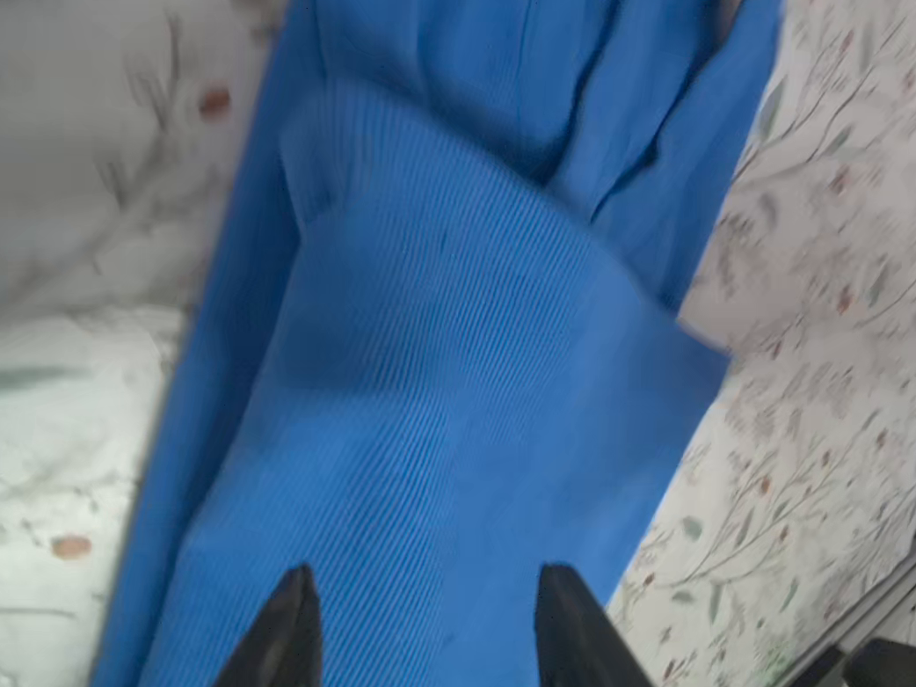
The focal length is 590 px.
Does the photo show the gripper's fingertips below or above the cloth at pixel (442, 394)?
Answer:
below
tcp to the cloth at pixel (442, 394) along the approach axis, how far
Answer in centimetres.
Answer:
4.6 centimetres
